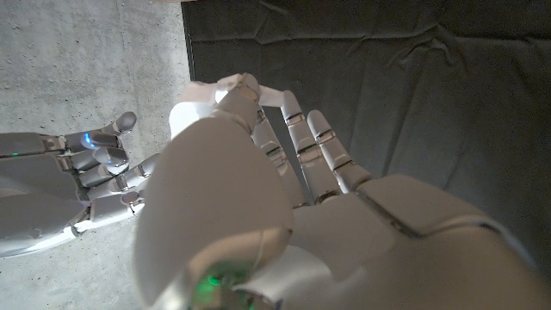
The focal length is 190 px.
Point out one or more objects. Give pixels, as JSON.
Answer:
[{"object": "label", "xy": [200, 90]}]

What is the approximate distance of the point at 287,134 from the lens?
578 mm

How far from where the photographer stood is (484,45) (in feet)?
1.043

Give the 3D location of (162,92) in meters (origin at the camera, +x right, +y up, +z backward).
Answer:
(-0.445, 0.253, -0.782)

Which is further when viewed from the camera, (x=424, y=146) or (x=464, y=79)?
(x=424, y=146)

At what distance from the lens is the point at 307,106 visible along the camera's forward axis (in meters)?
0.515

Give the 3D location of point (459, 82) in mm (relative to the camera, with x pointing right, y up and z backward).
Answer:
(336, 128, -342)

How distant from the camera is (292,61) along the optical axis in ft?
1.666

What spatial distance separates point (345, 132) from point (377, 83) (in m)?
0.117

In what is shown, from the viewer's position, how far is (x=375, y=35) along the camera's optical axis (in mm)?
391

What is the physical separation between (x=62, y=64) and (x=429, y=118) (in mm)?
940

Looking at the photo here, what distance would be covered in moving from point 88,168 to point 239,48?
52.2cm

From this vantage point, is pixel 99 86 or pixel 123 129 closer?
pixel 123 129

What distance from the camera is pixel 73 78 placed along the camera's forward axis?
1.877ft

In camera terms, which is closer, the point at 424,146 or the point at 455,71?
the point at 455,71

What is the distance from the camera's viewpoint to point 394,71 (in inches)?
15.29

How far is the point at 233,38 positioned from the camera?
606 millimetres

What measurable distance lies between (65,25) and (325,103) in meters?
0.740
